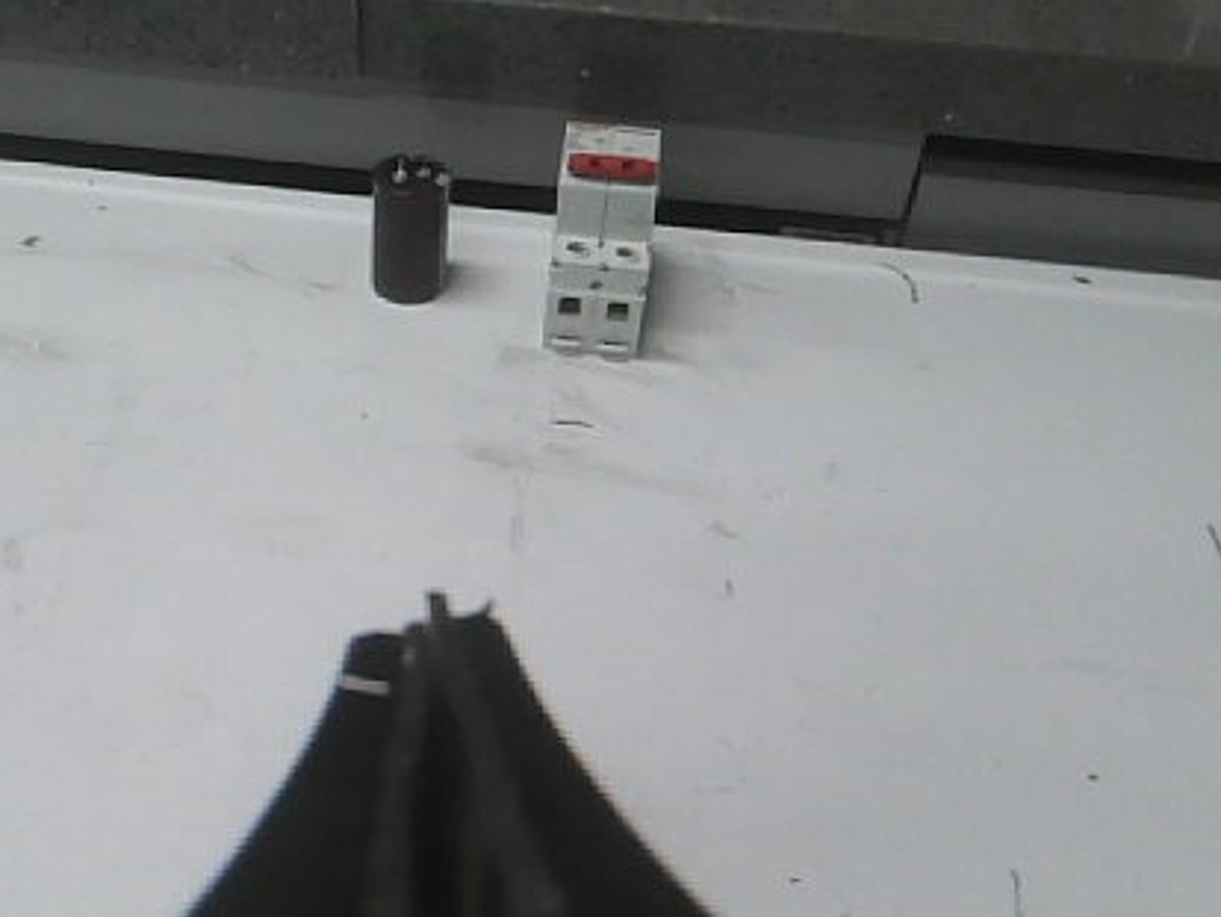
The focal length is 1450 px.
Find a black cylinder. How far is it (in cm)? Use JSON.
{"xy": [411, 184], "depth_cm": 53.3}
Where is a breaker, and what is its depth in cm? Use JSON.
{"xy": [609, 160], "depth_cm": 50.9}
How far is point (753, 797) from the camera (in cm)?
38.9
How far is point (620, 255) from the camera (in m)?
0.518
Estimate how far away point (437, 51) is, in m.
0.572
